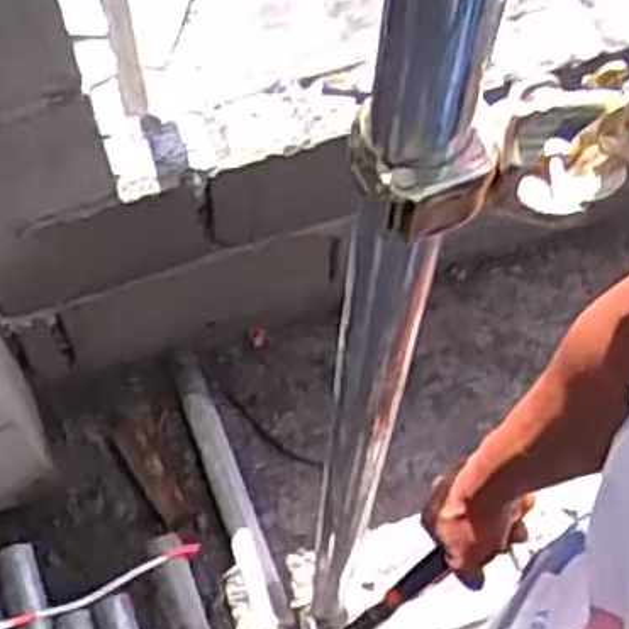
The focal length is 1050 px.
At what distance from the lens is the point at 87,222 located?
1285 mm

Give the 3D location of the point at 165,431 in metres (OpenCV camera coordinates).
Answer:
(-0.231, 0.181, 1.618)

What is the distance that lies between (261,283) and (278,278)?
0.027 meters

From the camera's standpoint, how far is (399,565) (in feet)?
5.142

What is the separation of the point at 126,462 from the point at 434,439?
1.595ft

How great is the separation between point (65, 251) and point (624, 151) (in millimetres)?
964

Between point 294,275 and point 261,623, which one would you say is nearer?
point 261,623

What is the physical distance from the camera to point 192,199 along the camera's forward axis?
1.342 m

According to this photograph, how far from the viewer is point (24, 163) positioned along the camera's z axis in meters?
1.148

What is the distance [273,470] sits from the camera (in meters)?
1.627

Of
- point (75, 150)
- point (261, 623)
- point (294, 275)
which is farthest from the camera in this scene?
point (294, 275)

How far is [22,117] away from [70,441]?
680mm

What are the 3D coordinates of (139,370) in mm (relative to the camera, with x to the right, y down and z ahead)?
(-273, 87, 1630)

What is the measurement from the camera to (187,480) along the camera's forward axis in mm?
1567

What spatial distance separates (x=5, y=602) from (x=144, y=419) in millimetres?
357

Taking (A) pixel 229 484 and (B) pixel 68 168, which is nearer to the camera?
(B) pixel 68 168

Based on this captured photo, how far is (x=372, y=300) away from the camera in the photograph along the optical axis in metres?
0.618

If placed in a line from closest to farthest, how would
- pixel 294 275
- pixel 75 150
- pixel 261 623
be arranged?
pixel 75 150 → pixel 261 623 → pixel 294 275

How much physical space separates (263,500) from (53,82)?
0.782 m

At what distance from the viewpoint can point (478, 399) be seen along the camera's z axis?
1.681 metres

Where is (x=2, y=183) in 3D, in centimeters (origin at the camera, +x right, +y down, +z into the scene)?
(-35.1, -14.7, 116.4)

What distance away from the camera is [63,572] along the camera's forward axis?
59.18 inches

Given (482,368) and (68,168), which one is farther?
(482,368)
